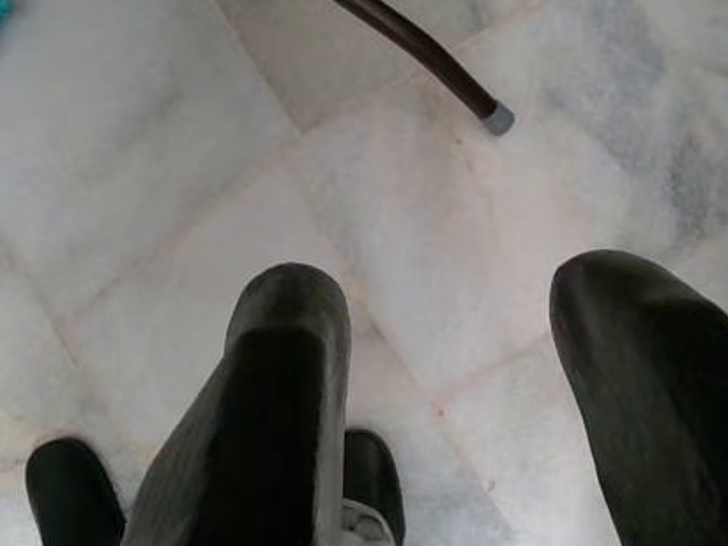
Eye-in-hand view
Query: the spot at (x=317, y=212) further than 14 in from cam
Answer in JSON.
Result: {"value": true}
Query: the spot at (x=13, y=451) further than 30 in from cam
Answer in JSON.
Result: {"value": false}
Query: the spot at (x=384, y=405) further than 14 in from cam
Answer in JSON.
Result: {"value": true}
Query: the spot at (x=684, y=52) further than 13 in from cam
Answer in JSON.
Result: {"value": true}
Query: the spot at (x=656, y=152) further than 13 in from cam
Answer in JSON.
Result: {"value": true}
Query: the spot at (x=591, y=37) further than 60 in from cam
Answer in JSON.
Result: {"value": false}
